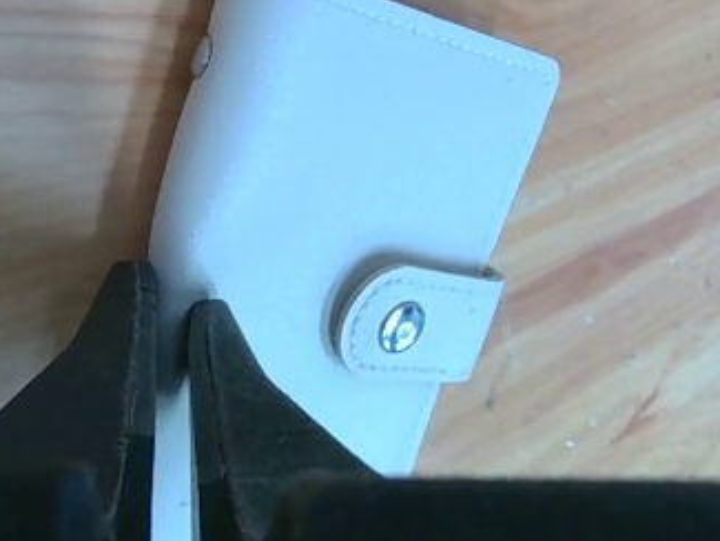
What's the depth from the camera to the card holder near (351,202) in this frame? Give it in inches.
Around 6.2 in
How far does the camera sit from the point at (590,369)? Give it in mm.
Around 279 mm
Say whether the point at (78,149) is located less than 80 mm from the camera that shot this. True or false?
False
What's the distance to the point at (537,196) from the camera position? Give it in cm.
Around 22.8 cm
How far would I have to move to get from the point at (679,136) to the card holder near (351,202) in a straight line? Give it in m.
Around 0.140 m
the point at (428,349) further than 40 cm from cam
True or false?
False
